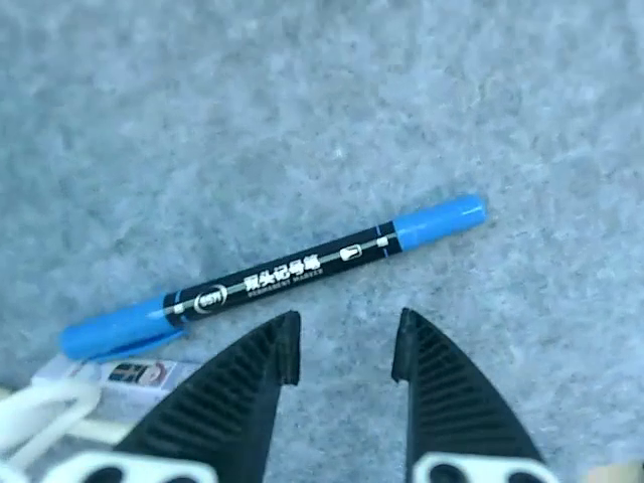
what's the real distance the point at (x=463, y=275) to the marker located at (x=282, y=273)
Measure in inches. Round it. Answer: 2 in
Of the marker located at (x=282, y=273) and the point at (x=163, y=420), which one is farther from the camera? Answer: the marker located at (x=282, y=273)
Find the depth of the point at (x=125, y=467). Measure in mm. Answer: 71 mm
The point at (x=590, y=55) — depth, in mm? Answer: 118 mm
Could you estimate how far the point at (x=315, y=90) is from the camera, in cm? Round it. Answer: 12 cm
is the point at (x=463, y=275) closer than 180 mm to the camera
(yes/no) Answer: yes
